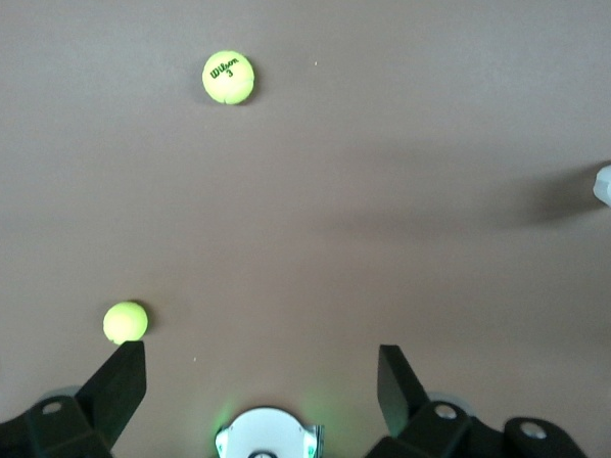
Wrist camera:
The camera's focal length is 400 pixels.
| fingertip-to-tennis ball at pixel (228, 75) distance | 427 millimetres |
